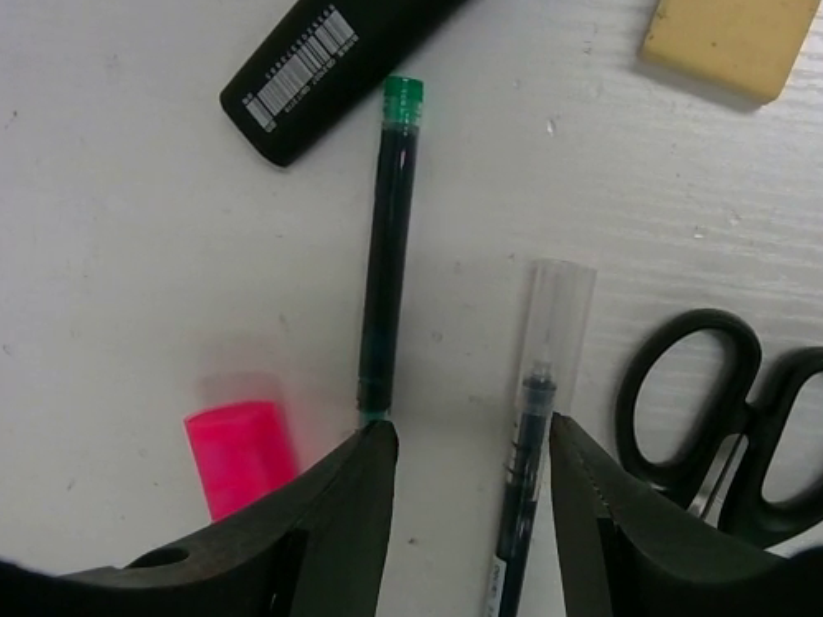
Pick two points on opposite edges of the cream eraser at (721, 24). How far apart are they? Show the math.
Real size ~ 3.1 cm
Endpoints: (660, 2), (797, 52)
Size in pixels = sqrt((797 - 660)**2 + (52 - 2)**2) = 146 px
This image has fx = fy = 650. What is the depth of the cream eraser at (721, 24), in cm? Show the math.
Distance from the camera = focal length * real size / size in pixels = 650 * 3.1 / 146 = 13.8 cm
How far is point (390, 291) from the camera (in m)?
0.170
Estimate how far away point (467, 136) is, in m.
0.162
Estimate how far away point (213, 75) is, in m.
0.166
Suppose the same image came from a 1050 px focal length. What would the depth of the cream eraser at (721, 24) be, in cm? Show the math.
Distance from the camera = focal length * real size / size in pixels = 1050 * 3.1 / 146 = 22.3 cm
